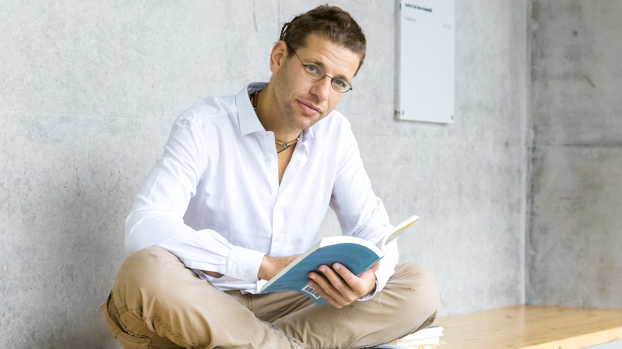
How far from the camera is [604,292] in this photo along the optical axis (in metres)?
3.63

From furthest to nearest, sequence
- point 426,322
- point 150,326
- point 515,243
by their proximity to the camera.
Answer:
point 515,243, point 426,322, point 150,326

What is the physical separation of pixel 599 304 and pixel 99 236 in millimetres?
2879

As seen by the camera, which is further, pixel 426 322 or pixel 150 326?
pixel 426 322

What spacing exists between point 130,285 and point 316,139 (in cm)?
84

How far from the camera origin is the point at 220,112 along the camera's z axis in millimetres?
1960

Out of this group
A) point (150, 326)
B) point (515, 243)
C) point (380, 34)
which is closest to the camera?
point (150, 326)

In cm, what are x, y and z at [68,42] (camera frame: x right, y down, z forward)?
(-84, -46, 216)

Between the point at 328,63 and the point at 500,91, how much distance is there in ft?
7.25

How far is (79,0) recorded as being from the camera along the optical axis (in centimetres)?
218

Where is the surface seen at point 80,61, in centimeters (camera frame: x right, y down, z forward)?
(-81, -40, 219)

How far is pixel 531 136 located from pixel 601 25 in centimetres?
76

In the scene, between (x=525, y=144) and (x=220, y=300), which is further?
(x=525, y=144)

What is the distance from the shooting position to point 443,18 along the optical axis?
3439 mm

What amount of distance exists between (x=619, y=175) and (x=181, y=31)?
2642mm

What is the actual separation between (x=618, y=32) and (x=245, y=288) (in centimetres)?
290

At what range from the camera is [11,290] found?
204 cm

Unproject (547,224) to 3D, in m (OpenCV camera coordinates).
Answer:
(1.46, 0.31, 3.83)

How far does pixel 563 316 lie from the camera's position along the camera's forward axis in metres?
3.36

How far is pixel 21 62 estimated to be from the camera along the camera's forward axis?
6.74ft

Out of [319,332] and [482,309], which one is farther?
[482,309]

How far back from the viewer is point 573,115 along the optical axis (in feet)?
12.3

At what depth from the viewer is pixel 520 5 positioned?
389cm
